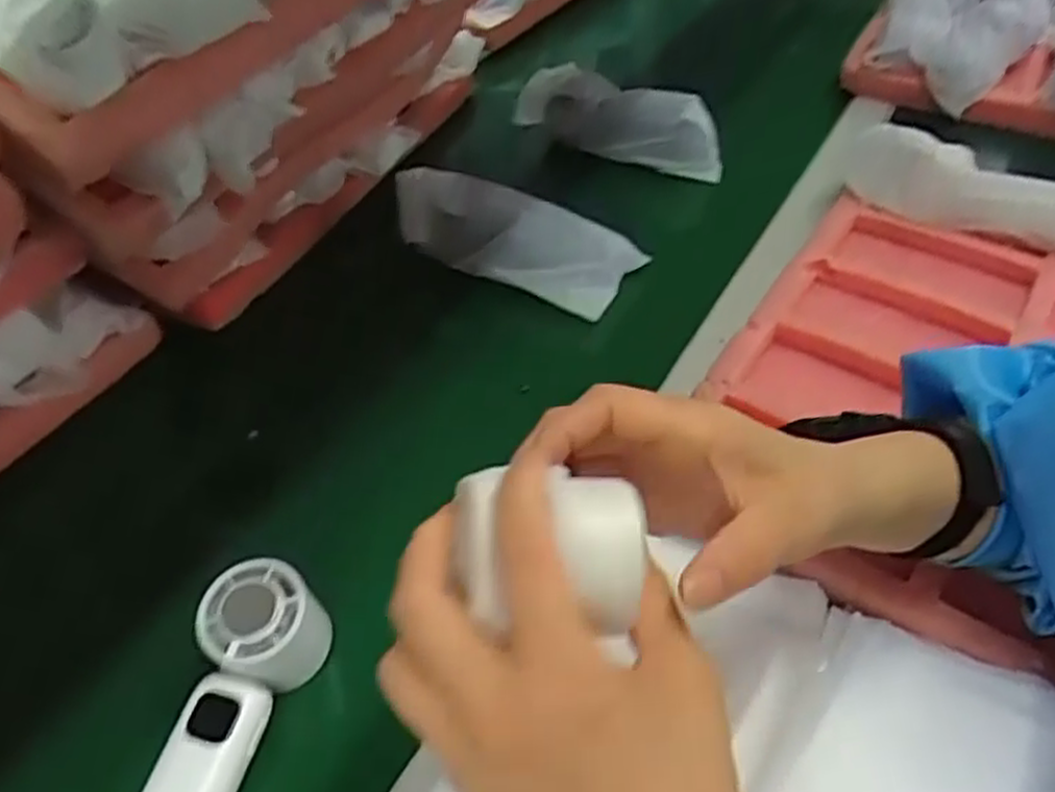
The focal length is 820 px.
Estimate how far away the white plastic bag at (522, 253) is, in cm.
64.9
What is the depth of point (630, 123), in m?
0.761
